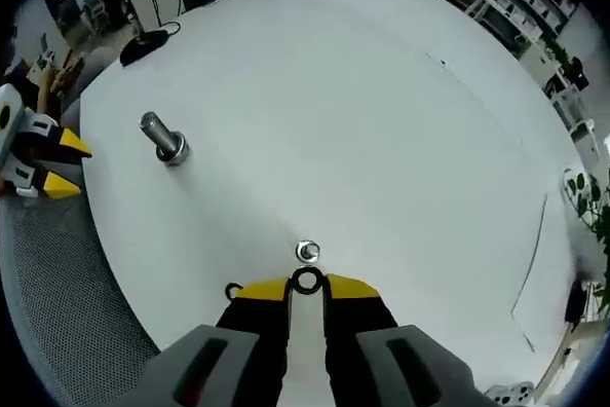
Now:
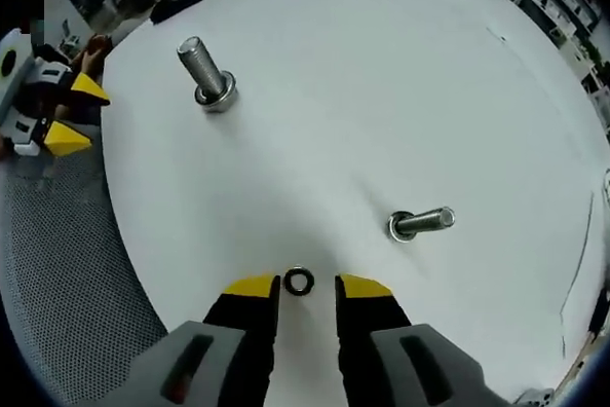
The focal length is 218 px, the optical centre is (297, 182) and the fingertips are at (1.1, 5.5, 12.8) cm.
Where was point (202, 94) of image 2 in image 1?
[161, 151]
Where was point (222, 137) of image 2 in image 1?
[179, 186]
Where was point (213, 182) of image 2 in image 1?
[174, 221]
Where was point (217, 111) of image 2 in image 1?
[174, 164]
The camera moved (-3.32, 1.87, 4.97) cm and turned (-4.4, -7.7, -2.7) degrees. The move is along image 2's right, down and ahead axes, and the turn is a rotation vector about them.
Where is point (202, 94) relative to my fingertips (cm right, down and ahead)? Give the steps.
Match in image 1: (161, 151)
Lens distortion: too large to triangulate
Estimated depth ≈ 15.5 cm
Right of the camera ≈ -7.7 cm
Down from the camera ≈ -7.2 cm
Offset = (right, down, depth) − fingertips = (-7.7, -7.2, 15.5) − (1.1, 5.5, 12.8) = (-8.8, -12.7, 2.7) cm
Between the fingers? no
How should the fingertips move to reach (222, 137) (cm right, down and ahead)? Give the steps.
Match in image 1: (179, 186)
Lens distortion: too large to triangulate
Estimated depth ≈ 16.3 cm
Right of the camera ≈ -5.9 cm
Down from the camera ≈ -3.6 cm
Offset = (right, down, depth) − fingertips = (-5.9, -3.6, 16.3) − (1.1, 5.5, 12.8) = (-7.0, -9.1, 3.5) cm
Between the fingers? no
